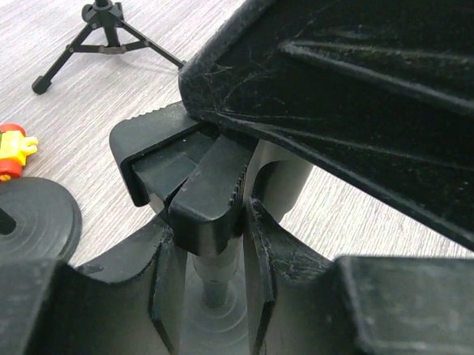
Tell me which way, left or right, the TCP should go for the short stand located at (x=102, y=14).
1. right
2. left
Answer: 2
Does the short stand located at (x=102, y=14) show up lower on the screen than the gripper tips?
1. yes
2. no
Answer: 2
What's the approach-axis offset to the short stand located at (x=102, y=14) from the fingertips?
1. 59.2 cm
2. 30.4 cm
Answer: 2
